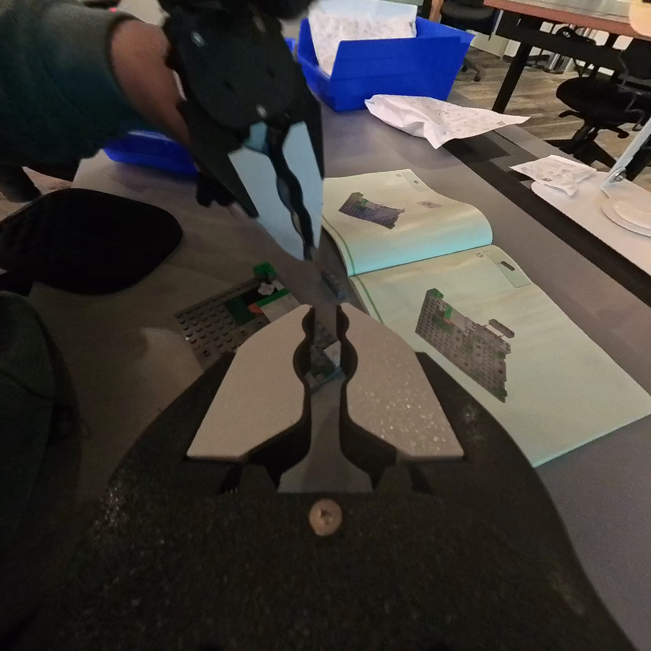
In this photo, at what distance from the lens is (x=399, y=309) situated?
25.1 centimetres

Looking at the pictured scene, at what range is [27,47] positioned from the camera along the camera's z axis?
177mm

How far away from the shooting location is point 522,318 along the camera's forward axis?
0.249 meters

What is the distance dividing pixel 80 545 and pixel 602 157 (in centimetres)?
279.8

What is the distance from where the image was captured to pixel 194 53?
0.484 ft

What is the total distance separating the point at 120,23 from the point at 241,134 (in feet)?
0.328

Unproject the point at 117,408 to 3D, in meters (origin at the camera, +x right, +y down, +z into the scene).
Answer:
(-0.147, 0.058, 0.193)

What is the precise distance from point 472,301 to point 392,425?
230 millimetres

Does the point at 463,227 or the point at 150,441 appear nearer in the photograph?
the point at 150,441

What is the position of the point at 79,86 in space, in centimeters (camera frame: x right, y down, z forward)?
(-17.0, -16.6, 18.9)

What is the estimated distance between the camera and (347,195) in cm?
36.6

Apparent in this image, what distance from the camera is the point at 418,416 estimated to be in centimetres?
7.2

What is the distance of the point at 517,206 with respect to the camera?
36.5 centimetres

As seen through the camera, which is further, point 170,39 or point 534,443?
point 534,443

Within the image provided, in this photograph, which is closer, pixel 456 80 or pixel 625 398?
pixel 625 398

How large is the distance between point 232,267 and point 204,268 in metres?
0.027

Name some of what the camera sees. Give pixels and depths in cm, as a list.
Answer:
- lego build (225,320): 23.7 cm
- open instruction booklet (458,317): 24.8 cm
- grey tabletop (141,345): 22.3 cm
- black chair cushion (84,239): 27.6 cm
- loose grey brick (333,281): 26.4 cm
- green brick (264,269): 25.5 cm

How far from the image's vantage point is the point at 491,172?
418 mm
